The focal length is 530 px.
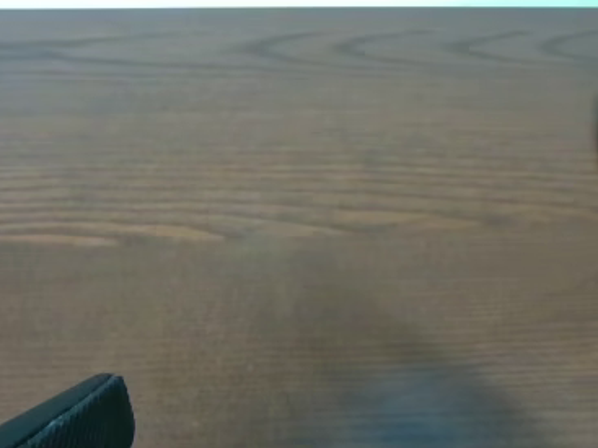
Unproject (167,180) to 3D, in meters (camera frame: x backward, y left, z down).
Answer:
(-0.371, 0.087, -0.030)

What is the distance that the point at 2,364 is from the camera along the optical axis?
27.5cm

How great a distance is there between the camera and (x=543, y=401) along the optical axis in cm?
23.8

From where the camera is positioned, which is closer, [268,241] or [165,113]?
[268,241]

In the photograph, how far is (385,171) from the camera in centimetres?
36.7

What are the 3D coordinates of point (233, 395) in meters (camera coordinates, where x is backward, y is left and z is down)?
(-0.254, 0.029, 0.080)

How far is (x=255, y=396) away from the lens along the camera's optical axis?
0.252m

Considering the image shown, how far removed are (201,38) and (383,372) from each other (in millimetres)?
397

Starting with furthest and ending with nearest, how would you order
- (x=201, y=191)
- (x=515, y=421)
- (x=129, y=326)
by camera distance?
(x=201, y=191), (x=129, y=326), (x=515, y=421)

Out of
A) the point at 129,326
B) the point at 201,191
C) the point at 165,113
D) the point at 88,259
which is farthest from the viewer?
the point at 165,113

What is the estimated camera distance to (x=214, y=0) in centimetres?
59.9

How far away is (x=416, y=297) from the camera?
0.943 ft

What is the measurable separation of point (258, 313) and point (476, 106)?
262 mm

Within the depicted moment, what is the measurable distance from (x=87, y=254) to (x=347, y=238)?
0.498 ft

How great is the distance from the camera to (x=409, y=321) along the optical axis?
0.906 ft

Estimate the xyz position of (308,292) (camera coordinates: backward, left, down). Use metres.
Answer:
(-0.295, -0.006, 0.038)

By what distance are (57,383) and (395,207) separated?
0.209 metres

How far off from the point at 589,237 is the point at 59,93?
1.375 feet

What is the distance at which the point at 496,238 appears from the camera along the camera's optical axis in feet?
1.035

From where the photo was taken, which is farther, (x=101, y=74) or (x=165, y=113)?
(x=101, y=74)

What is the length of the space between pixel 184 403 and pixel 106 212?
149mm

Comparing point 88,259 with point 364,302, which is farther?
point 88,259

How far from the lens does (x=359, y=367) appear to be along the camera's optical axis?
259 millimetres
